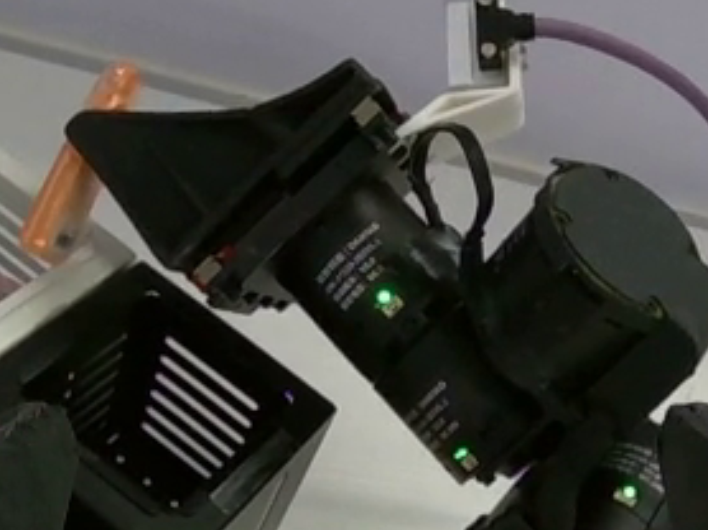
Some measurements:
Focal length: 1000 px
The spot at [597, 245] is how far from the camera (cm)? I'd say 29.2 centimeters.
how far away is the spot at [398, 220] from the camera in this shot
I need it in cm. Roughly 35.0 centimeters from the viewpoint.
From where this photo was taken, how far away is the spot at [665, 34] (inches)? 28.9 inches.
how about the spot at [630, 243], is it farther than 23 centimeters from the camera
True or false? true
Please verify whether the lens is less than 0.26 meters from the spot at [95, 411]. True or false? false
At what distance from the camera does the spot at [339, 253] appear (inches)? About 13.6 inches.
